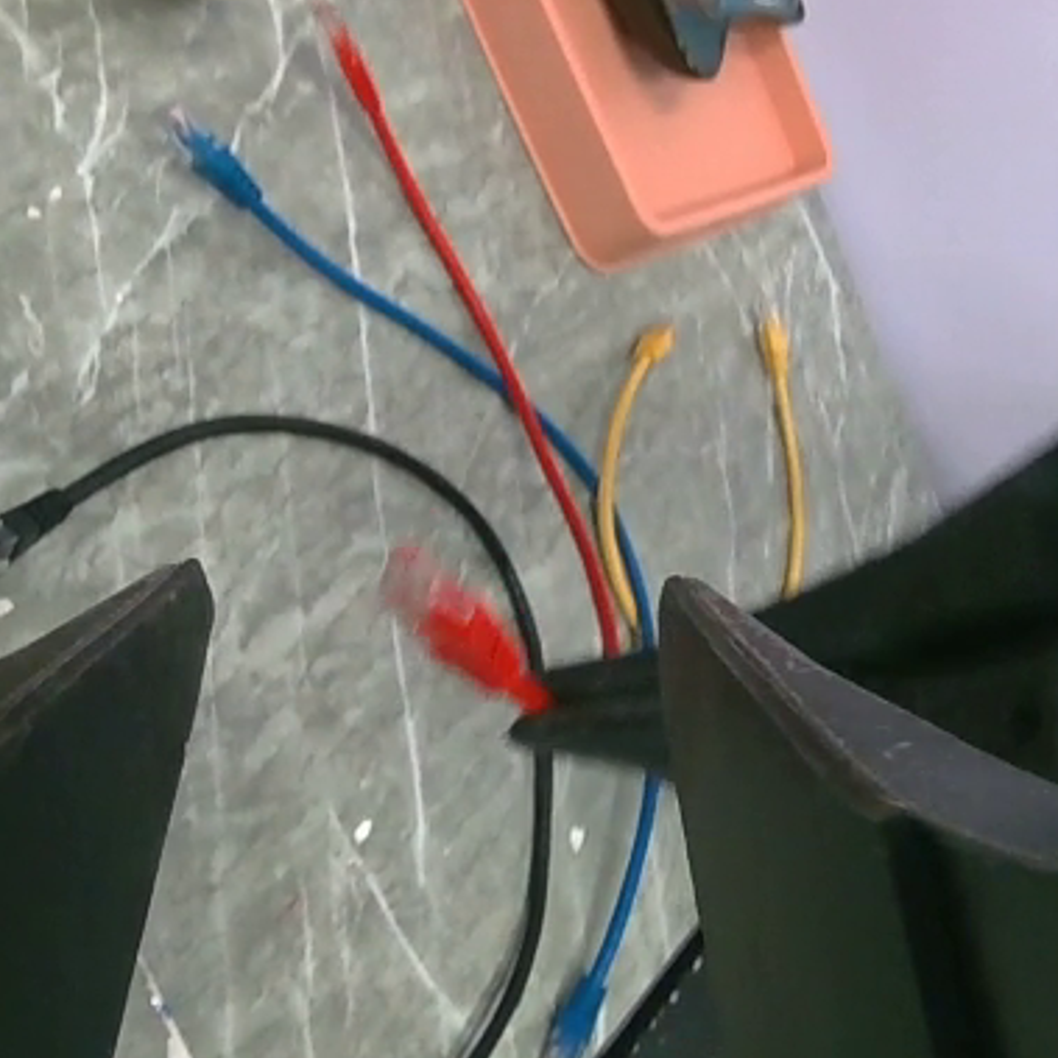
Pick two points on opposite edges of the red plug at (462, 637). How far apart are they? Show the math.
Actual size: about 1.5 cm
Opposite edges: (440, 660), (493, 607)
Size in pixels = sqrt((493 - 440)^2 + (660 - 607)^2) = 75 px
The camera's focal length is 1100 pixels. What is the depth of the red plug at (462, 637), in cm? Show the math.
Distance from the camera = focal length * actual size / size in pixels = 1100 * 1.5 / 75 = 22.0 cm
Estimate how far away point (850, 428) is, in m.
0.670
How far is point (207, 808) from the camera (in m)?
0.333
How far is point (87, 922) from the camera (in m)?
0.107
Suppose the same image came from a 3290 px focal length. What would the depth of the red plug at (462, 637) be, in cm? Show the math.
Distance from the camera = focal length * actual size / size in pixels = 3290 * 1.5 / 75 = 65.8 cm
